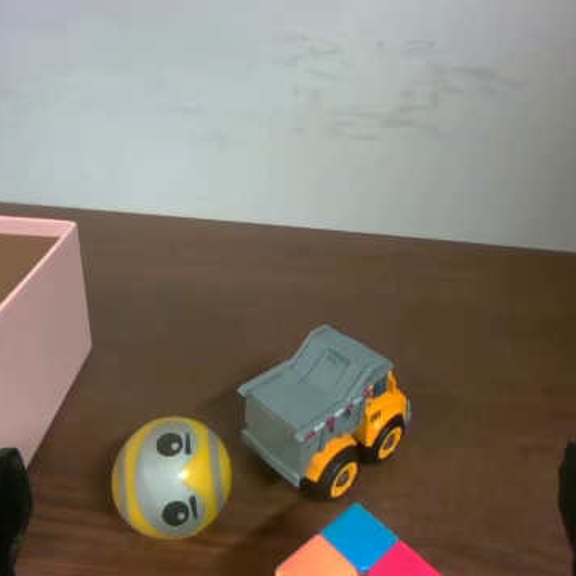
With x set to the color cube near <354, 549>'s center column, would img[:, x:] contain the yellow ball's center? Answer: no
Is the x-value of the truck larger than that of the yellow ball in the image? Answer: yes
